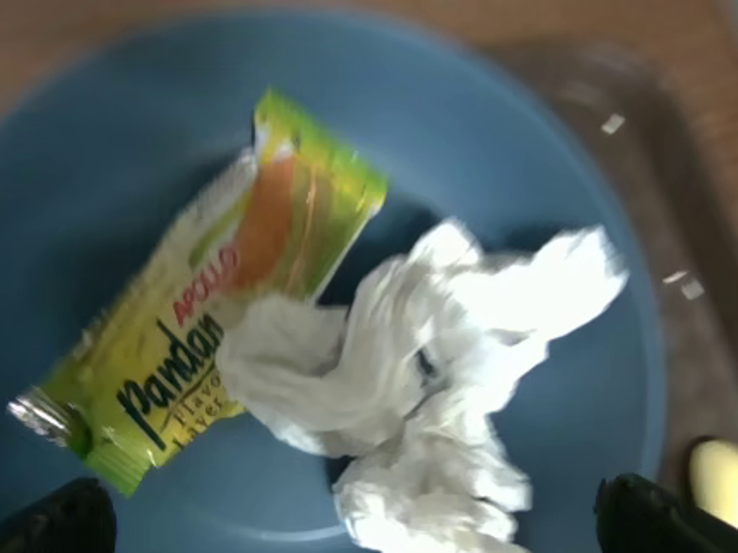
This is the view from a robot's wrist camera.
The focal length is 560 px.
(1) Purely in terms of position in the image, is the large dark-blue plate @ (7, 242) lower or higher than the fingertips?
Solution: higher
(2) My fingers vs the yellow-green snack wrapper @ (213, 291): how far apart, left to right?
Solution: 4.3 cm left
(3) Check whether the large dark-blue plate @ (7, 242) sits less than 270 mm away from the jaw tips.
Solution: yes
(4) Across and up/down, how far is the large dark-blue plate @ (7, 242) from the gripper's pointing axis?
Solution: 9.5 cm left and 2.1 cm up
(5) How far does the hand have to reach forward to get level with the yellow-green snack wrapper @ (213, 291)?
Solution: 9.0 cm
